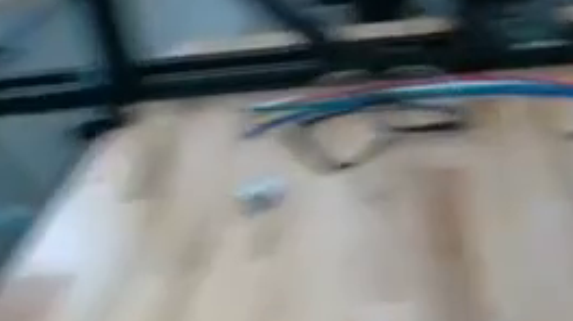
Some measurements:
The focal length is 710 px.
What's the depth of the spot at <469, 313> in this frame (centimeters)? 38.6 centimeters.
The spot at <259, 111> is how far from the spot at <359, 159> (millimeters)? 153 millimeters.
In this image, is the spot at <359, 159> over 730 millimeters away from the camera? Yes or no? No.
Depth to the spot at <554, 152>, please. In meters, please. 0.535 meters.
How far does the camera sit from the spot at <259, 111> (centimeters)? 69.7 centimeters.
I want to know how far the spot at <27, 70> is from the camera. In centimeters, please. 83.6 centimeters.
